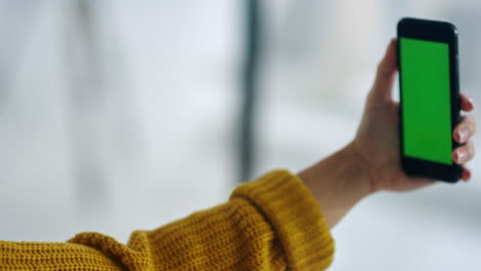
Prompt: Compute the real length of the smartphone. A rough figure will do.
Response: 0.14 m

